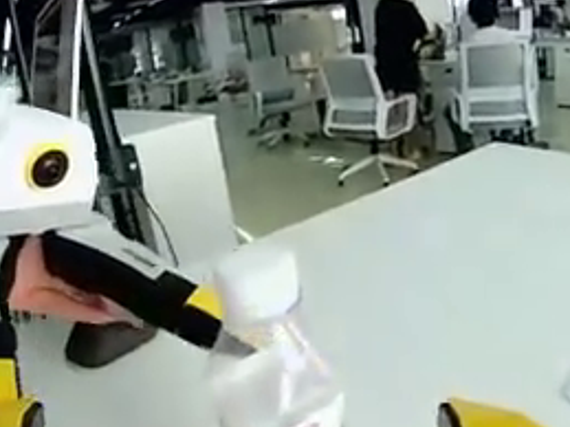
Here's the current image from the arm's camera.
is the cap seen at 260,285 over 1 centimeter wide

Yes.

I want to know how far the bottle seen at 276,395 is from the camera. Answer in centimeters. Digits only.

16.8

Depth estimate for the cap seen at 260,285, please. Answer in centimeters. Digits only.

16.2

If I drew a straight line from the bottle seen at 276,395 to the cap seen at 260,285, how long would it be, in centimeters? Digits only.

4.7

